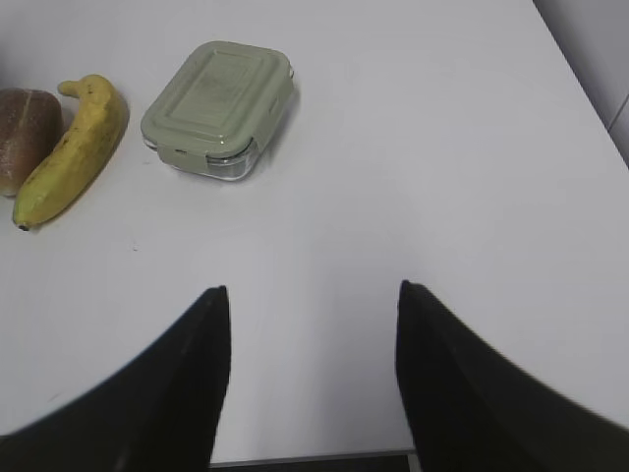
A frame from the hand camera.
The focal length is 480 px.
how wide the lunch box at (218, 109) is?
About 10.9cm.
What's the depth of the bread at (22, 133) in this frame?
About 42.3cm.
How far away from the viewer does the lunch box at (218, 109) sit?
About 41.3cm.
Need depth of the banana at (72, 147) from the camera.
About 42.8cm.
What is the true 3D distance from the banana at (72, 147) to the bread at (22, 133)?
About 4.3cm.
